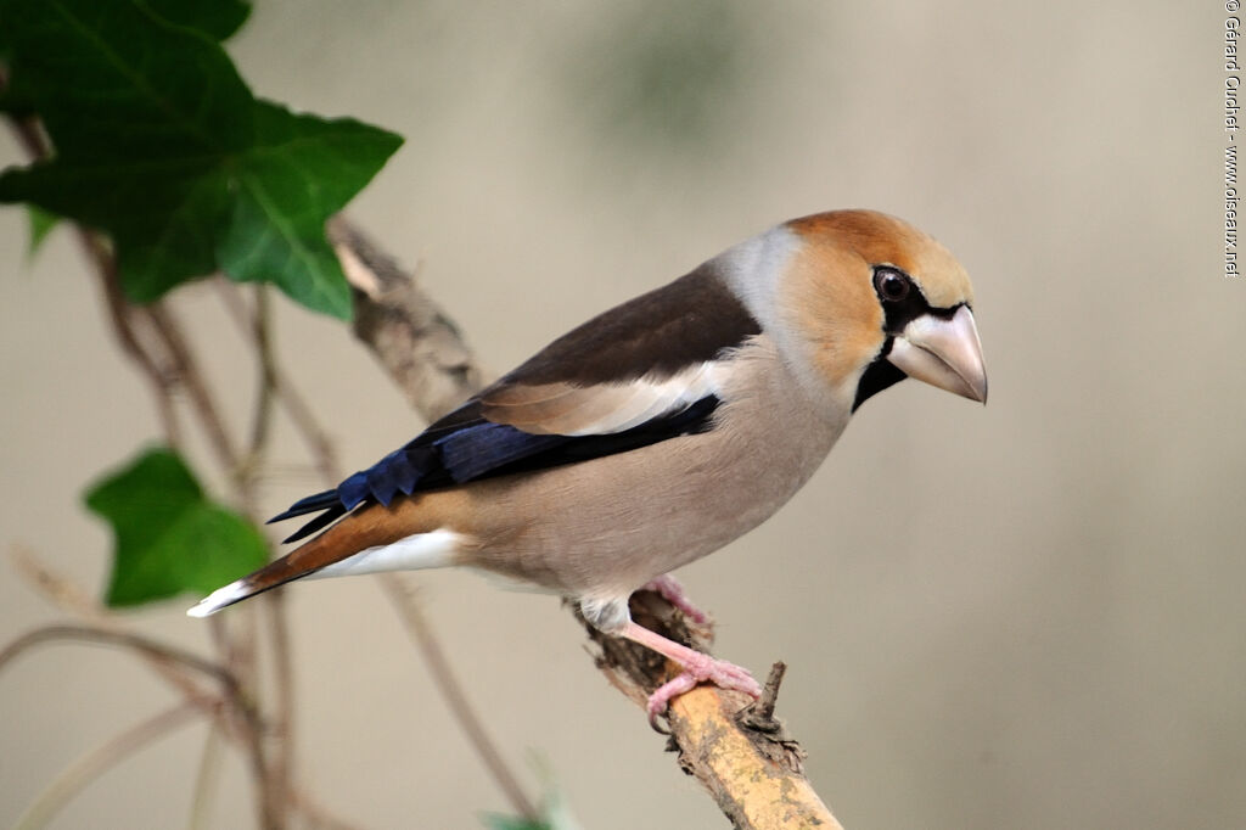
The object referred to as the hawfinch located at [657, 428] is roughly 16cm long.
The camera is separated from the hawfinch located at [657, 428] by 35cm.
To fit around the hawfinch located at [657, 428], the fingers should spread 8cm.
